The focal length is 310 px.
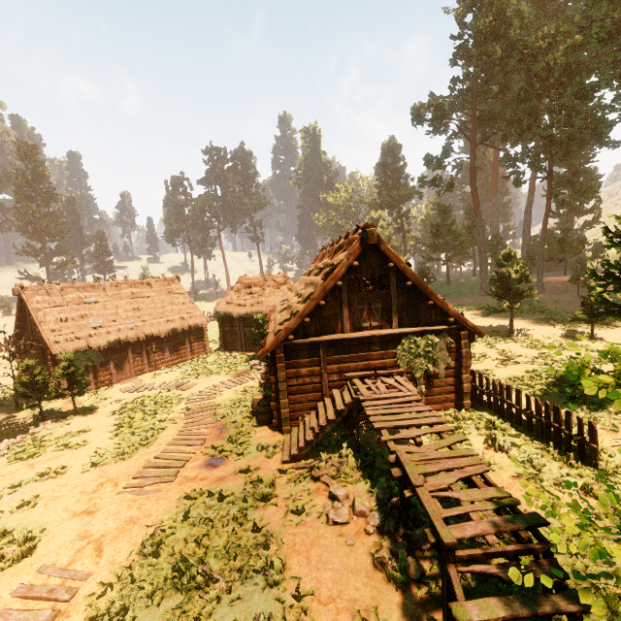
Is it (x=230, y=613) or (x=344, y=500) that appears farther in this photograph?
(x=344, y=500)

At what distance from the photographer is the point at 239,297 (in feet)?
88.1

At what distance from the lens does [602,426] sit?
10.1 m

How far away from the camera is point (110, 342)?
76.2 feet

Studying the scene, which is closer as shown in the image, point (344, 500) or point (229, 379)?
point (344, 500)

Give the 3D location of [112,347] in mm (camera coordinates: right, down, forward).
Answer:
(-15148, 2852, 23703)

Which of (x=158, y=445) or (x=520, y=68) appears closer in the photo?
(x=158, y=445)

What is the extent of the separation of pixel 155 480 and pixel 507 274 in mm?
23580

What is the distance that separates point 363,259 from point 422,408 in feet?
20.4

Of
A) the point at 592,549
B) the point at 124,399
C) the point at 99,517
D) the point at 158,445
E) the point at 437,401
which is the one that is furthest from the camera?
the point at 124,399

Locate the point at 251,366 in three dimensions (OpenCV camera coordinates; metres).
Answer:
(-4.05, 3.85, 21.42)

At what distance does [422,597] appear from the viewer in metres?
5.53

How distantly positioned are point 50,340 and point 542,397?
28.0 metres

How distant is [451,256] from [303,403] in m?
38.4

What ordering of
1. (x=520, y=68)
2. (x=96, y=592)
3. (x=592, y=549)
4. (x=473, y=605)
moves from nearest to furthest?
(x=592, y=549) → (x=473, y=605) → (x=96, y=592) → (x=520, y=68)

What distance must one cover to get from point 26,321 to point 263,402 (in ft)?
74.7

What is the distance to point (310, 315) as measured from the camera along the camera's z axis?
41.7 feet

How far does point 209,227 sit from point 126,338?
57.6 metres

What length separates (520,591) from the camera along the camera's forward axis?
537 centimetres

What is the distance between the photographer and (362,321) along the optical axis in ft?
42.6

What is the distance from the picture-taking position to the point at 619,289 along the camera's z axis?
1037 cm

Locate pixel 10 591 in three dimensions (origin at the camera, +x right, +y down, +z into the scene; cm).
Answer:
(-634, 593, 655)

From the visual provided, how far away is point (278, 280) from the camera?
2708cm
